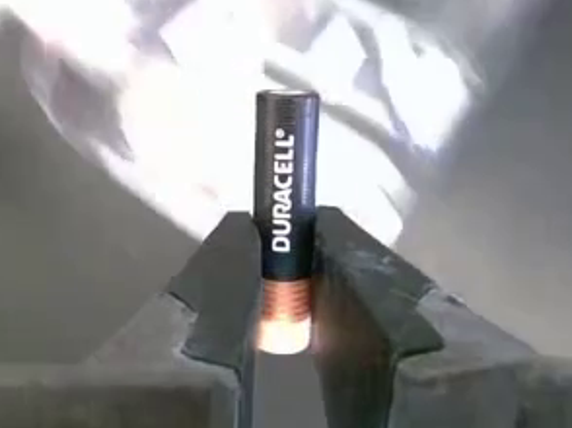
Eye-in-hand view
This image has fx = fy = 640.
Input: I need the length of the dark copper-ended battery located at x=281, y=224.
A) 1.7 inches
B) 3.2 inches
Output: A) 1.7 inches
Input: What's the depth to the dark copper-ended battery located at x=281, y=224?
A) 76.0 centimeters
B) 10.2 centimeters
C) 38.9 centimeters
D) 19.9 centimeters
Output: B) 10.2 centimeters
